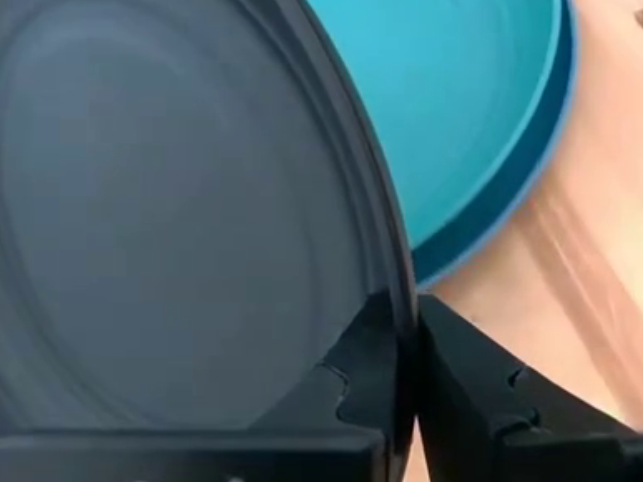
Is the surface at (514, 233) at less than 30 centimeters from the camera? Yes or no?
yes
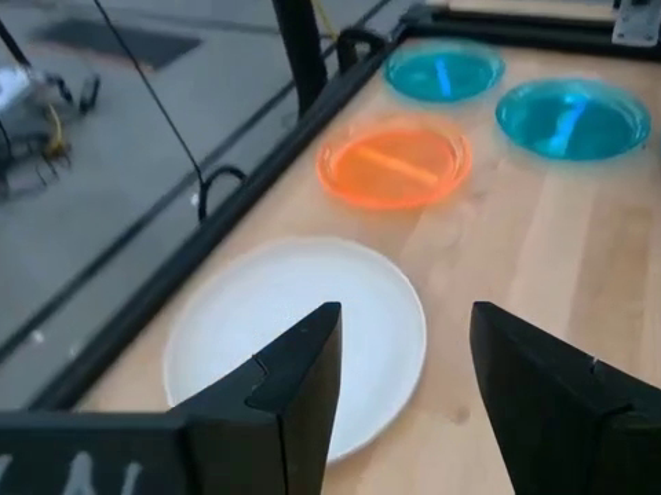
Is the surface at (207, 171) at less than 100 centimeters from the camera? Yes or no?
no
